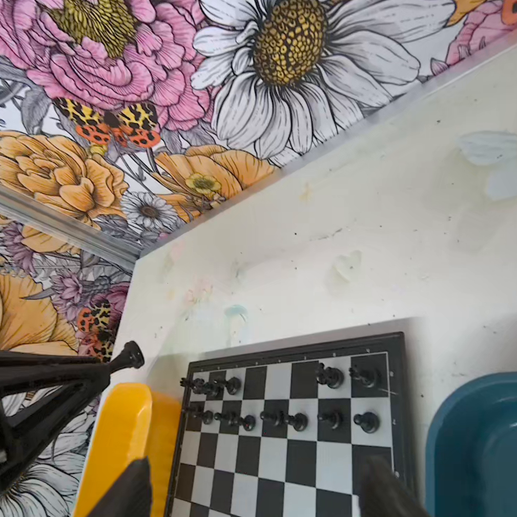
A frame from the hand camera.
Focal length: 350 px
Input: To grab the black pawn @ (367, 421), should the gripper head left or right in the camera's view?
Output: right
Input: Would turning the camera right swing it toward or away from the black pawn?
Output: toward
